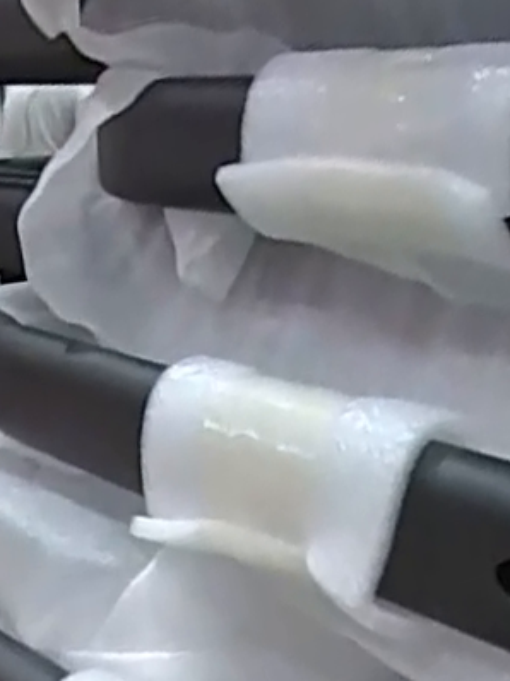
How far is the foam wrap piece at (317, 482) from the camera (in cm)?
27.3
